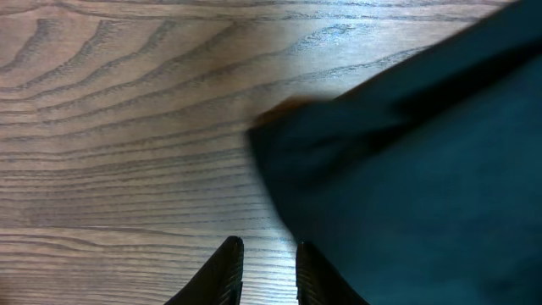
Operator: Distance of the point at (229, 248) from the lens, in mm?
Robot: 81 millimetres
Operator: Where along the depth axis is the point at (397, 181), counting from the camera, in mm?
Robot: 163 millimetres
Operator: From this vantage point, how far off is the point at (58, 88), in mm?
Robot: 144 millimetres
